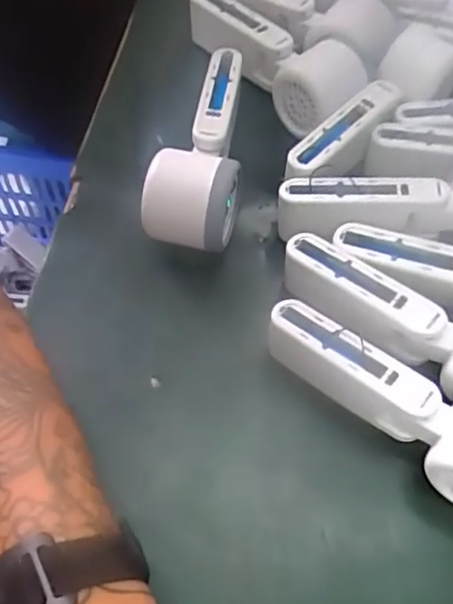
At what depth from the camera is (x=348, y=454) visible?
1.133ft

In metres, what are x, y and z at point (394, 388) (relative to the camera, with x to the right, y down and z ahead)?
(0.090, 0.047, 0.328)

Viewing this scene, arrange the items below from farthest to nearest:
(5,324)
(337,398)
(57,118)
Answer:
(57,118) → (337,398) → (5,324)

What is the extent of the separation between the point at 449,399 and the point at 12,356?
0.776 feet

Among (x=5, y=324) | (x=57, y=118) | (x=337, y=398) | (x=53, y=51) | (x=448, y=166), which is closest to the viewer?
(x=5, y=324)

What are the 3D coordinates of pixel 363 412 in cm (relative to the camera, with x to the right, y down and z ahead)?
(7.7, 6.3, 34.7)

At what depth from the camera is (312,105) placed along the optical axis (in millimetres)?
439

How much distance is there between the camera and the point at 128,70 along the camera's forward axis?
2.023ft

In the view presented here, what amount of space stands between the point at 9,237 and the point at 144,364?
2.353 feet

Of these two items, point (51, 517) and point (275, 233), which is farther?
point (275, 233)

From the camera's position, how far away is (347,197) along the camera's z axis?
0.390m

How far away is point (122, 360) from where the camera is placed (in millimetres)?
381

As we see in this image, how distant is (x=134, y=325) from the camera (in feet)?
1.301

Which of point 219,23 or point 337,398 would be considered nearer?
point 337,398

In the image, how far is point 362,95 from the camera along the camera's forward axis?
43.0cm

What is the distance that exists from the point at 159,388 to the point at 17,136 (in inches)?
24.66

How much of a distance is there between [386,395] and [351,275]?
81mm

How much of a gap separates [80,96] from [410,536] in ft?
1.894

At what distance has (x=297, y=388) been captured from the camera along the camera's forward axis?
14.22 inches

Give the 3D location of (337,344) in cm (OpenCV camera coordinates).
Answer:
(6.3, 2.5, 34.9)

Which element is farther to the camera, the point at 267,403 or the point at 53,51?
the point at 53,51

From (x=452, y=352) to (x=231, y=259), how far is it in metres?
0.157

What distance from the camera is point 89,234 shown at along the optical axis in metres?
0.436
